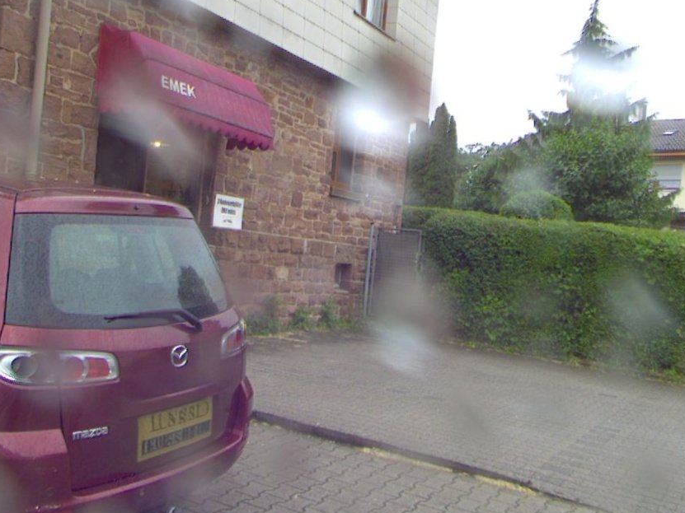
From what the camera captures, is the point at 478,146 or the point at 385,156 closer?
the point at 385,156

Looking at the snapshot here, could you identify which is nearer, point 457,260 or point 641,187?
point 457,260

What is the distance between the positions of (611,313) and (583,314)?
0.45 m

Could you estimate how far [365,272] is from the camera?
14.1m

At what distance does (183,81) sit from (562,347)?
23.1 ft

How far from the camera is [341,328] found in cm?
1326

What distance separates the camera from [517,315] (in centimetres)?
1274

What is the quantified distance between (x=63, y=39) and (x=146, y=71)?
85 cm

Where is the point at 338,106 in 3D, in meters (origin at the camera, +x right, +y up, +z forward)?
(-0.06, 2.31, 13.08)

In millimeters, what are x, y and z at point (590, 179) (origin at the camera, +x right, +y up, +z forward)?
(5507, 1655, 18147)

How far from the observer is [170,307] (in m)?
3.41

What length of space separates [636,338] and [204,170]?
6.64m

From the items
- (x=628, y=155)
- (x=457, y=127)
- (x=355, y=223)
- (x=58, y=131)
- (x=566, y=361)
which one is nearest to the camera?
(x=58, y=131)

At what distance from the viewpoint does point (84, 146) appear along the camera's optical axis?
836cm

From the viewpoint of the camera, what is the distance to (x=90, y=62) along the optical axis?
8.36m

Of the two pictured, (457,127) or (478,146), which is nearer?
(457,127)

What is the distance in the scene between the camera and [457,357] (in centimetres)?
1142

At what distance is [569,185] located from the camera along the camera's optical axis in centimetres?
1887

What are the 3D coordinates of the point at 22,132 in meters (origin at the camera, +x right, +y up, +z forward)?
(-3.02, 1.13, 7.65)

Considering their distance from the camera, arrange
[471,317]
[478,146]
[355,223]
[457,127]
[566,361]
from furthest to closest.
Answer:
1. [478,146]
2. [457,127]
3. [355,223]
4. [471,317]
5. [566,361]

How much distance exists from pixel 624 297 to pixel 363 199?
4540 millimetres

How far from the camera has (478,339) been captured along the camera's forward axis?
1300cm

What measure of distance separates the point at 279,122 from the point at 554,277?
4765mm
